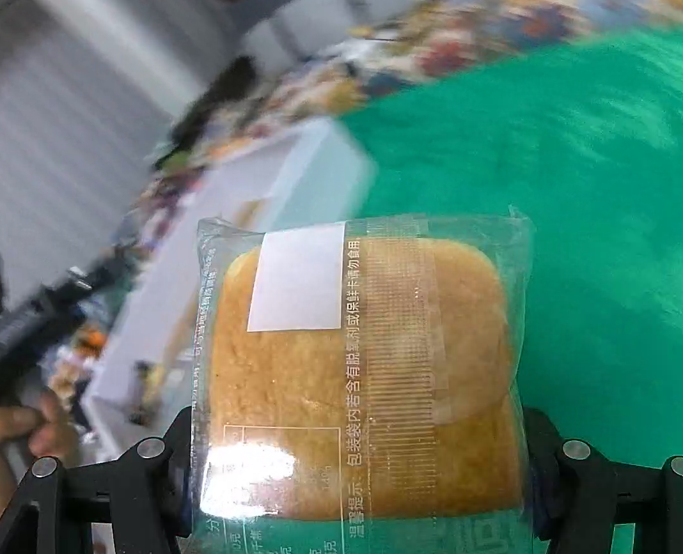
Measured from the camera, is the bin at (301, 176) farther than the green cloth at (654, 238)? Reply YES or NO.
YES
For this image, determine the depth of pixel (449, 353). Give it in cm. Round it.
approximately 8 centimeters
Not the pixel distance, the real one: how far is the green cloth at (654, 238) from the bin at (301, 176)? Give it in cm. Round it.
approximately 37 centimeters
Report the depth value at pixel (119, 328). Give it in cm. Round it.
approximately 57 centimeters
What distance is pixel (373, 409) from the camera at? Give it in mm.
approximately 80 millimeters
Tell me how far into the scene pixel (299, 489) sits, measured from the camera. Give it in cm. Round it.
approximately 7 centimeters
